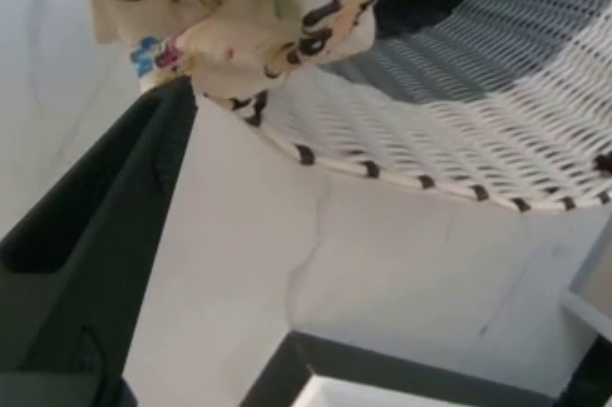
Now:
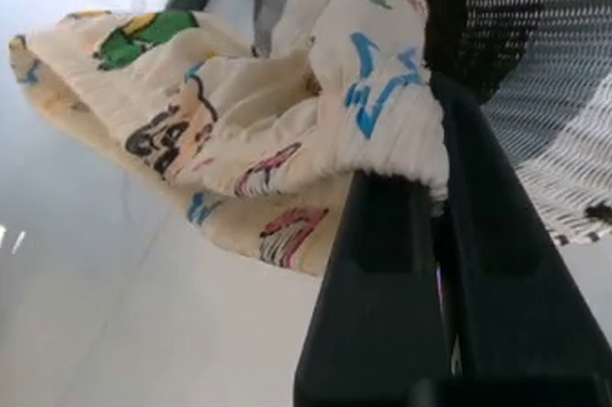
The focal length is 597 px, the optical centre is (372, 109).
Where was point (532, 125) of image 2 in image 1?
[531, 30]
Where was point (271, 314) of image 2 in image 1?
[223, 212]
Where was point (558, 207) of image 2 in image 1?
[561, 150]
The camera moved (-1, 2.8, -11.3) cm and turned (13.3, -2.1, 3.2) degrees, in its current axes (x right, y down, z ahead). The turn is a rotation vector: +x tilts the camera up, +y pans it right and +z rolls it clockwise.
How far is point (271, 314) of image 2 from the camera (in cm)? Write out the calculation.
In image 1: (223, 212)
Lens distortion: small
Corrected for the turn = (223, 212) rotated by (-13.3, 2.1, -3.2) degrees = (247, 370)
Shift in y = 370 − 314 = 56 px
Pixels from centre = 370 − 109 = 261 px
Depth = (focal length × move down − pixels from centre × move ahead) ÷ shift = (597 × 2.8 − 261 × (-11.3)) ÷ 56 = (1671.6 − (-2949.3)) ÷ 56 = 4620.9 ÷ 56 = 82.5 cm
